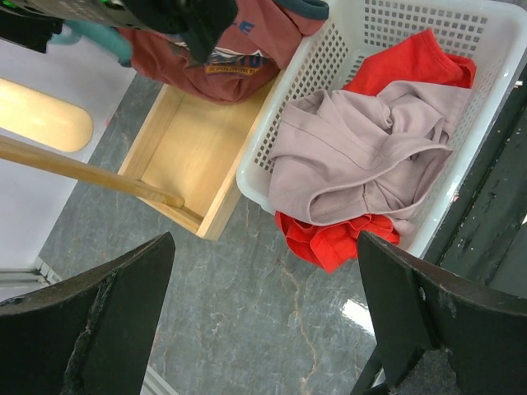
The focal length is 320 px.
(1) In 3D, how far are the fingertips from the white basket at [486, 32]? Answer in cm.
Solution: around 44.1 centimeters
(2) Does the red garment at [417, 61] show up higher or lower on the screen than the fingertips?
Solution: higher
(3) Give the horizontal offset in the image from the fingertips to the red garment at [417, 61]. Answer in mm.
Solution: 212 millimeters to the right
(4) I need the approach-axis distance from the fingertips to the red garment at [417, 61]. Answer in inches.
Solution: around 13.9 inches
